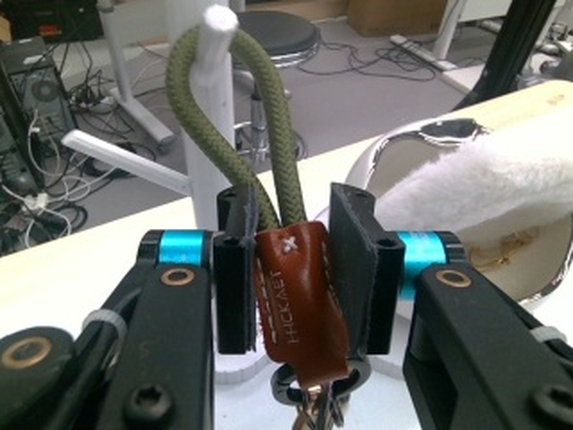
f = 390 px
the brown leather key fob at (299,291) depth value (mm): 96
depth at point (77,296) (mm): 271
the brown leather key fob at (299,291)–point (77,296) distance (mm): 237
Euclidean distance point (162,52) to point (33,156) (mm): 1123
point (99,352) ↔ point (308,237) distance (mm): 58
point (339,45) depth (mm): 2344
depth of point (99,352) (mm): 62
